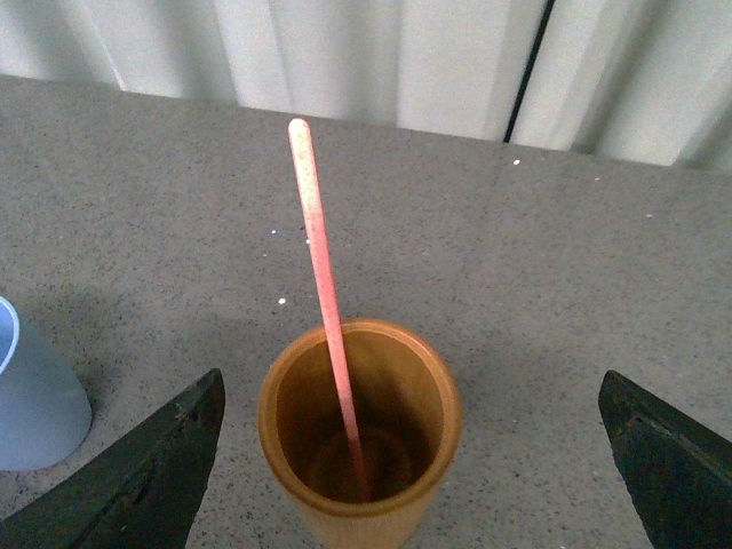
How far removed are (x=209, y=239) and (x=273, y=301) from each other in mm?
91

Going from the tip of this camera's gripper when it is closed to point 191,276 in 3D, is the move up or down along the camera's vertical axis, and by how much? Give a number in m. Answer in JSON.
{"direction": "up", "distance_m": 0.026}

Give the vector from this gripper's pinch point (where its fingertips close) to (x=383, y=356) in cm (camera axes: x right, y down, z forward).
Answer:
(0.0, 1.3, 11.2)

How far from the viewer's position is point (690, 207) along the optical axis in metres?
0.434

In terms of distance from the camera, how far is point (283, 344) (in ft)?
1.110

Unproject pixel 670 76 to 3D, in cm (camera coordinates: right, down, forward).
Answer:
(28.5, -19.2, 42.3)

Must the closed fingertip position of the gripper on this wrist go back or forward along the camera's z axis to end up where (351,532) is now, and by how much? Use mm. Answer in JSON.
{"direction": "forward", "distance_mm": 68}

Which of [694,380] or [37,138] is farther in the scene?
[37,138]

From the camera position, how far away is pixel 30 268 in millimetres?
380

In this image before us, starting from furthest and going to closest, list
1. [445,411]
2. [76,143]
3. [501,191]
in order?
1. [76,143]
2. [501,191]
3. [445,411]

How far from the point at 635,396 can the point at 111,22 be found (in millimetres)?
586

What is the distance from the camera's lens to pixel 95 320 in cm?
34.9

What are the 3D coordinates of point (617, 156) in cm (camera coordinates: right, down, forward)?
(27.7, -13.7, 50.0)

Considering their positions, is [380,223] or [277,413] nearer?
[277,413]

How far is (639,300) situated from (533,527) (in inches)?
8.07

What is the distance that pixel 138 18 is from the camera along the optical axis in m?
0.472

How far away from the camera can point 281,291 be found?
14.44 inches

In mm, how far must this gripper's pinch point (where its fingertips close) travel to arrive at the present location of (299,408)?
128

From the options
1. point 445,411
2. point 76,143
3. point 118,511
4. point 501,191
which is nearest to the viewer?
point 118,511

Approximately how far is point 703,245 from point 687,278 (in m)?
0.049

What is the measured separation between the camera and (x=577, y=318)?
35.5 centimetres

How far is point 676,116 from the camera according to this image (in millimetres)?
441

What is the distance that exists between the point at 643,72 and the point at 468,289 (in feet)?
0.955

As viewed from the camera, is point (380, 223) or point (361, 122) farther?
point (361, 122)

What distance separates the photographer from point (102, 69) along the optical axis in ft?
1.840

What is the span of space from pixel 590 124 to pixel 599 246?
6.75 inches

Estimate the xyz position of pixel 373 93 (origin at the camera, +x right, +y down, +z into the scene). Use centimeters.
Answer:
(0.8, -21.2, 51.4)
